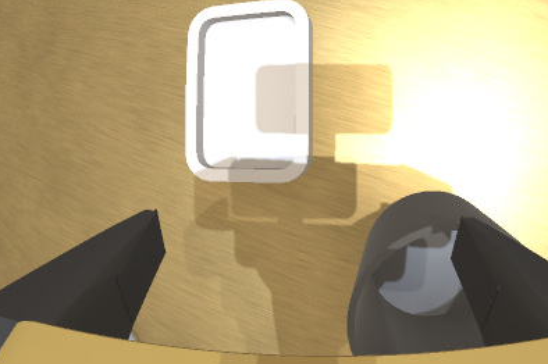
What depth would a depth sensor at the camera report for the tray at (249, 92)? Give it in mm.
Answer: 245
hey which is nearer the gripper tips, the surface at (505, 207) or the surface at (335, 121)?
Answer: surface at (335, 121)
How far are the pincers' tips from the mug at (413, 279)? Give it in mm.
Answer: 139
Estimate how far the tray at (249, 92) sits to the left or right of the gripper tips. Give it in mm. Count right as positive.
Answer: -38
